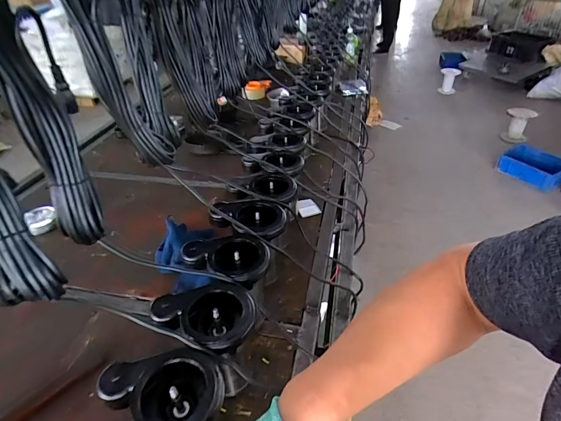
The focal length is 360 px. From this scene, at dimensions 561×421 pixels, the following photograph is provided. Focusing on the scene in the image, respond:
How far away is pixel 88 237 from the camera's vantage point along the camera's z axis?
51.8 centimetres

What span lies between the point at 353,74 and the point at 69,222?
1827 mm

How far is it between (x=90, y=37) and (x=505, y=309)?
23.52 inches

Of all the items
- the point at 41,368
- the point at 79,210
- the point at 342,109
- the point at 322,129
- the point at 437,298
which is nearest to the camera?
the point at 437,298

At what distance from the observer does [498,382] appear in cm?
128.6

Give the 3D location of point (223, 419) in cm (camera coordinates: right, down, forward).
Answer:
(-9.5, 35.0, 60.0)

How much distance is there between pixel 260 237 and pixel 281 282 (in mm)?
190

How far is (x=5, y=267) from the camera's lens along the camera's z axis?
15.13 inches

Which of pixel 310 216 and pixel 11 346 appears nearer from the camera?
pixel 11 346

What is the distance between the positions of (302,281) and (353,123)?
875mm

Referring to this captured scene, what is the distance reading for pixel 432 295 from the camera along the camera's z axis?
361mm

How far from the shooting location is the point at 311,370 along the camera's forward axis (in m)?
0.34

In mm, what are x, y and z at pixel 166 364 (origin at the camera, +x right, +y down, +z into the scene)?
(-158, 213, 494)

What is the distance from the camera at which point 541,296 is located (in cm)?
28.9

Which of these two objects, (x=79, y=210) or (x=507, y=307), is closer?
(x=507, y=307)

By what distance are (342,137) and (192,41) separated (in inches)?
29.46

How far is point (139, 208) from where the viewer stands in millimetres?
1122

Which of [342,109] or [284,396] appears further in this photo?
[342,109]

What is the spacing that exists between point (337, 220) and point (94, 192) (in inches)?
25.38

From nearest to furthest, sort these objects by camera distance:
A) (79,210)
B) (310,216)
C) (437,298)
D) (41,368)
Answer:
(437,298), (79,210), (41,368), (310,216)

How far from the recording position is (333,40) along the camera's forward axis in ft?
6.06

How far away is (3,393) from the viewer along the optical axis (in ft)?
2.18

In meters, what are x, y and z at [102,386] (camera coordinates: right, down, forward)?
(-0.236, 0.233, 0.474)
